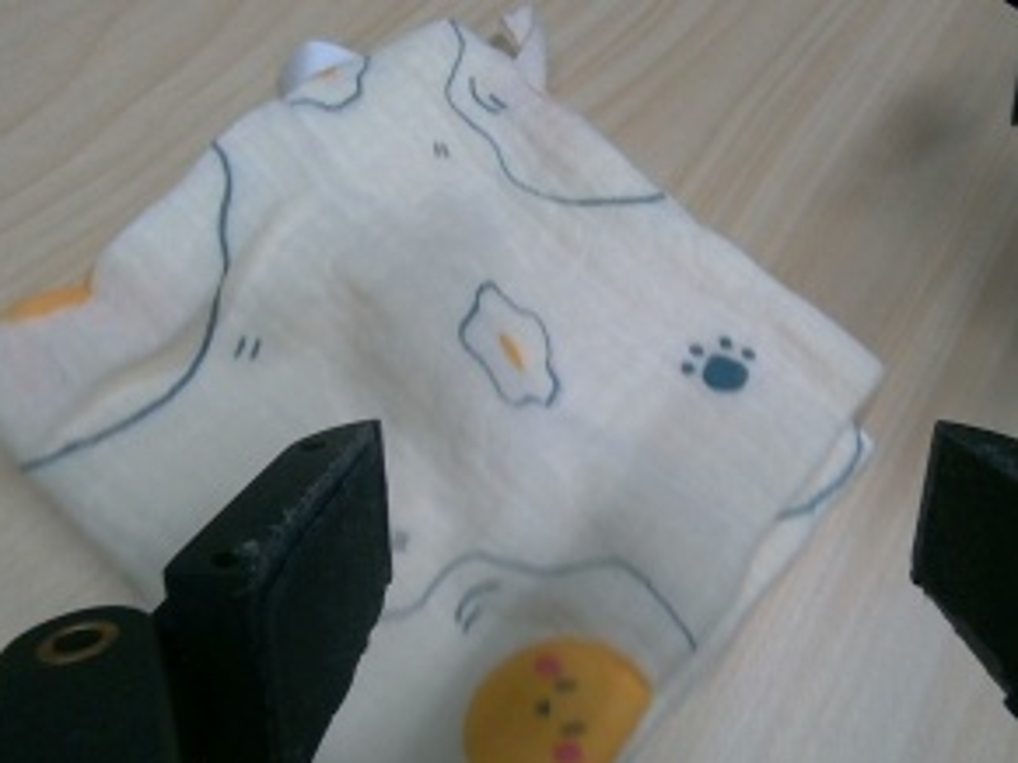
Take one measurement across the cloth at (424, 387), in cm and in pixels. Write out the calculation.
True size ≈ 15.0 cm
Edges: (215, 144), (684, 687)
Apparent size = sqrt((684 - 215)^2 + (687 - 144)^2) = 718 px
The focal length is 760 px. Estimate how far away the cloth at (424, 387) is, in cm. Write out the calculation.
Depth = focal length * true size / apparent size = 760 * 15.0 / 718 = 15.9 cm
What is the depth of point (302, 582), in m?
0.07
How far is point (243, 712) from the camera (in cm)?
6.7
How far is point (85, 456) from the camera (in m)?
0.15
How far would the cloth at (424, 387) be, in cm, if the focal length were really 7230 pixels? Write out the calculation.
Depth = focal length * true size / apparent size = 7230 * 15.0 / 718 = 151.0 cm
